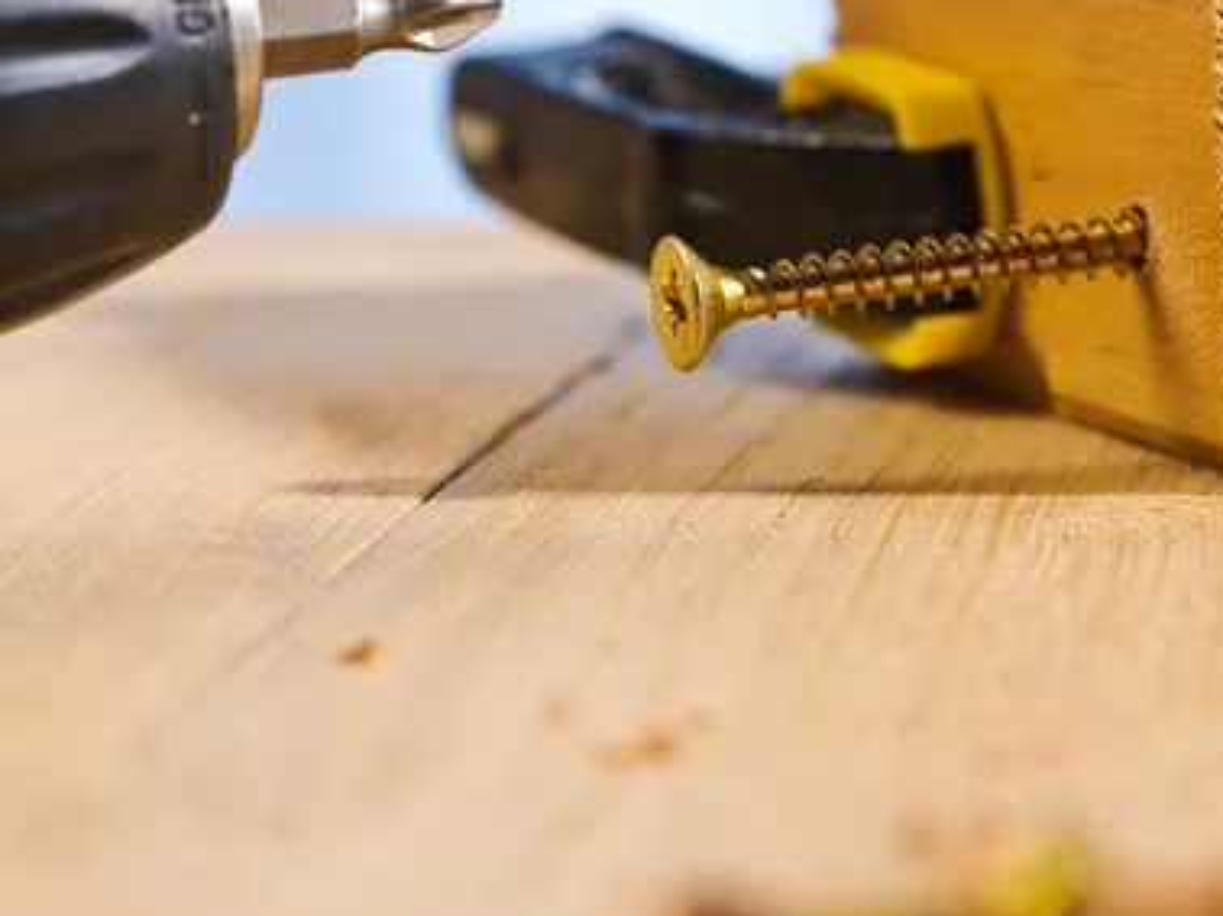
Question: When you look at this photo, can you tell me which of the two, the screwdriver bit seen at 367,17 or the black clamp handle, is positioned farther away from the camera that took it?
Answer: The black clamp handle.

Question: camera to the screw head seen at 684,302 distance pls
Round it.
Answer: Approximately 12 inches.

